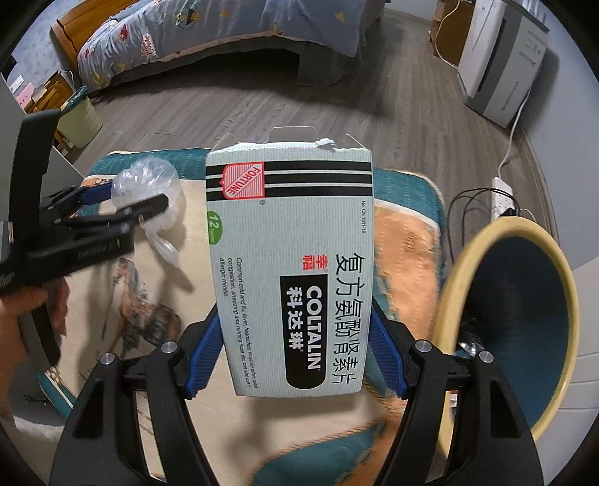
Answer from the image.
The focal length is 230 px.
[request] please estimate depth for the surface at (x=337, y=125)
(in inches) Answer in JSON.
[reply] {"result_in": 23}
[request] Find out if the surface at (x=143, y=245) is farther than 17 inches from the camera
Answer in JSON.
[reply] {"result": false}
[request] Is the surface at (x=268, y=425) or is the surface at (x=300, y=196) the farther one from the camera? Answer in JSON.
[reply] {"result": "surface at (x=268, y=425)"}
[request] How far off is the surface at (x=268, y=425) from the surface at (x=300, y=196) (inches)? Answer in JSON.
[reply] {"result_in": 6}
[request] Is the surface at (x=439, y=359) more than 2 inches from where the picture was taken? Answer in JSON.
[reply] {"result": true}
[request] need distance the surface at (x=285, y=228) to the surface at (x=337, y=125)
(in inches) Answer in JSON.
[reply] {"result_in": 23}
